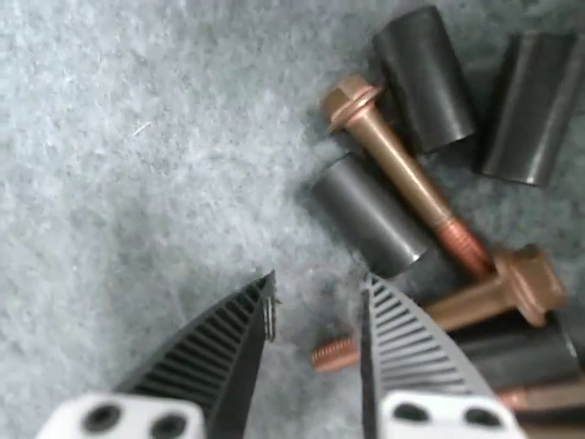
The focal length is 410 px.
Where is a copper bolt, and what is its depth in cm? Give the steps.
Pixel: (348, 107)
Edges: (339, 82), (447, 250)
Size in the image = √((447 − 339)² + (250 − 82)²) = 200 px
Real size ≈ 5.5 cm
Distance = focal length × real size / size in the image = 410 × 5.5 / 200 = 11.3 cm
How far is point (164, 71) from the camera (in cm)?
12.5
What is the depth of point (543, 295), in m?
0.104
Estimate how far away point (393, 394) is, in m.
0.076
